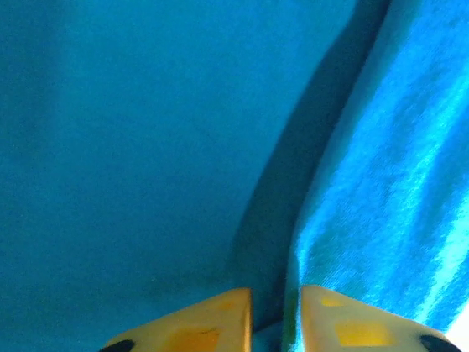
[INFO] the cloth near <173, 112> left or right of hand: left
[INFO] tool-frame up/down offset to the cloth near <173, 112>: up: 53mm
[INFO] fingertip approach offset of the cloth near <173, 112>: 8mm
